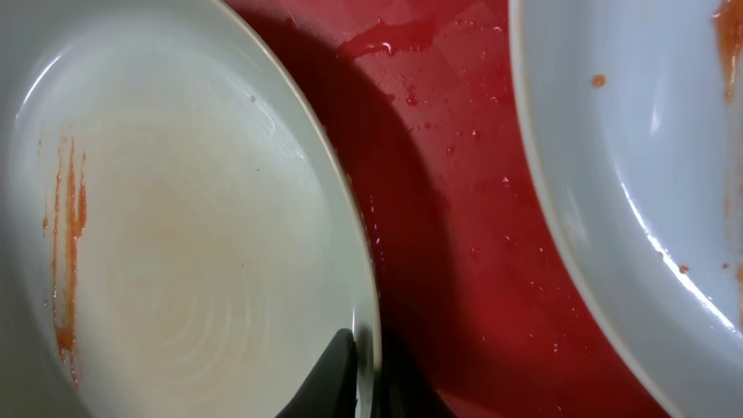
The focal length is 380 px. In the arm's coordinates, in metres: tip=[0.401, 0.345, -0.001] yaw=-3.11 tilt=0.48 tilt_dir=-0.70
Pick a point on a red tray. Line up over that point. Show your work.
Red tray: at (396, 63)
Spot straight below the gripper: (367, 345)
Gap right in the picture ≈ 0.004 m
Gap up in the picture ≈ 0.070 m
Picture right, in the arm's axes = (cos(yaw), sin(yaw)) = (cos(-3.11), sin(-3.11)) = (-1.000, -0.032)
Picture up, in the arm's axes = (-sin(yaw), cos(yaw)) = (0.032, -1.000)
Move = gap right · picture right + gap up · picture up = 0.004 · (-1.000, -0.032) + 0.070 · (0.032, -1.000) = (-0.002, -0.070) m
Target = tip + move = (0.401, 0.345) + (-0.002, -0.070) = (0.399, 0.275) m
Length of the move = √((-0.002)² + (-0.070)²) = 0.070 m
Lined up to begin with (within 0.02 m)? 0.070 ≥ 0.02, so no
